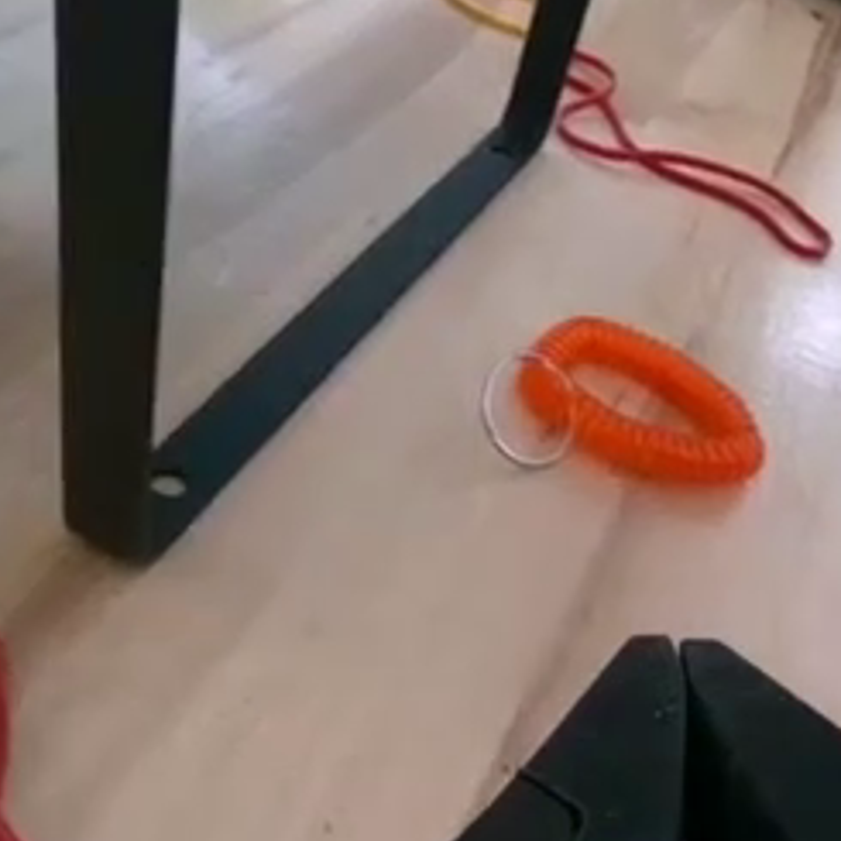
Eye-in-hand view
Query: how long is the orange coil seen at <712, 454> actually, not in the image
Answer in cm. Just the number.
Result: 5.8
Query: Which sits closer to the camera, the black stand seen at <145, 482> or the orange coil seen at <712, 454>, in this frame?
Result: black stand
